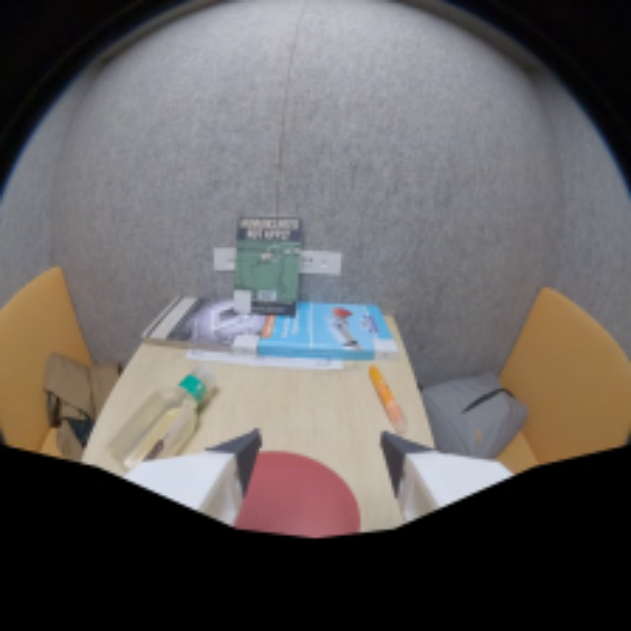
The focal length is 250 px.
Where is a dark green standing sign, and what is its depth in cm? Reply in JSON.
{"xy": [269, 263], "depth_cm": 50.0}
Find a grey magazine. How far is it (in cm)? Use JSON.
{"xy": [204, 322], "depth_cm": 48.1}
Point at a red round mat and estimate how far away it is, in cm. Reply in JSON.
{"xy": [297, 497], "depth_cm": 21.2}
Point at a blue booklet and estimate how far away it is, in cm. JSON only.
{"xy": [325, 330], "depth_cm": 48.1}
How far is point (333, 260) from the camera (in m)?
0.54
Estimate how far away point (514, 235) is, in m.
0.50
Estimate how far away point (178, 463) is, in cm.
7.3
